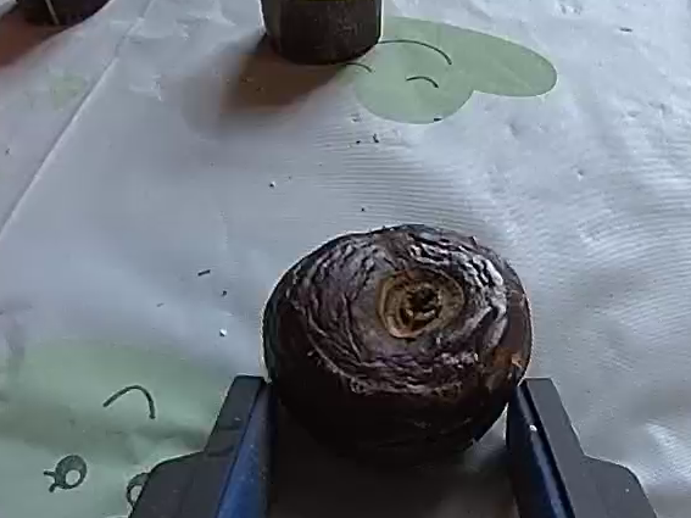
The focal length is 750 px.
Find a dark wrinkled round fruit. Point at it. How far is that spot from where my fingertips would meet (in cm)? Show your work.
Where the fingertips would meet: at (393, 411), depth ≈ 12.9 cm
Dark wrinkled round fruit: at (397, 334), depth ≈ 11.3 cm
Forward = object depth - fingertip depth = 11.3 - 12.9 = -1.6 cm
Right of the fingertips ≈ 0.0 cm
Down from the fingertips ≈ -1.7 cm
Distance = √(forward² + right² + down²) = √((-1.6)² + 0.0² + (-1.7)²) = 2.3 cm
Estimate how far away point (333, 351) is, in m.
0.112
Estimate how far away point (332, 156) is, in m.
0.171
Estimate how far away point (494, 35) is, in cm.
20.4
